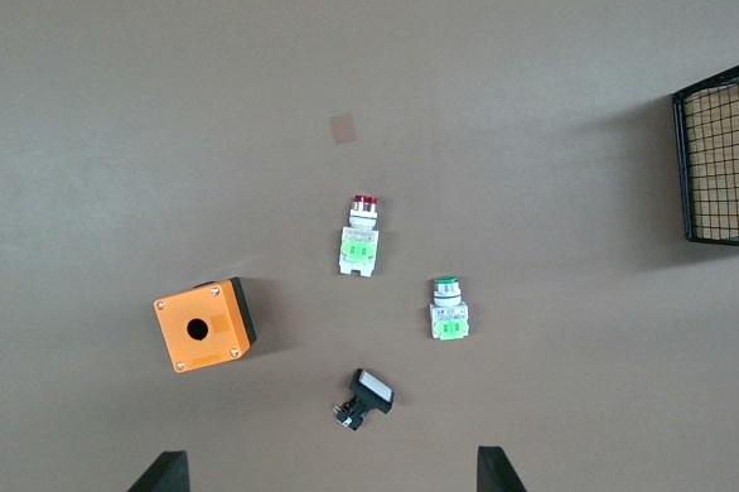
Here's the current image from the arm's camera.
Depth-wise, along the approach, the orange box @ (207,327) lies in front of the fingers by 33.9 centimetres.
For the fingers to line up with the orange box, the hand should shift 15.5 centimetres to the left.
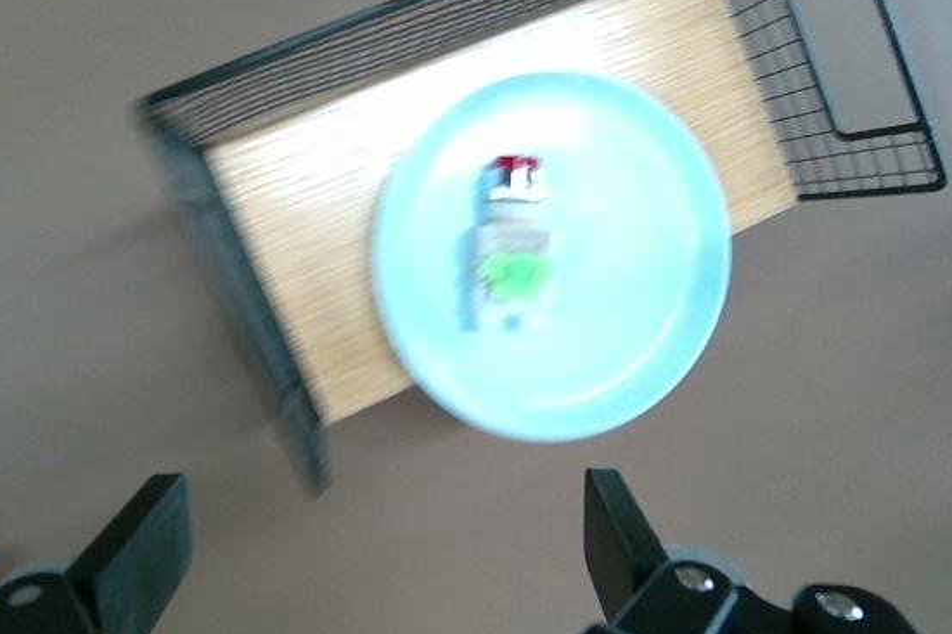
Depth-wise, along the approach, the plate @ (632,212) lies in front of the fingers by 19.7 centimetres.
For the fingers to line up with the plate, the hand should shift 11.6 centimetres to the right.
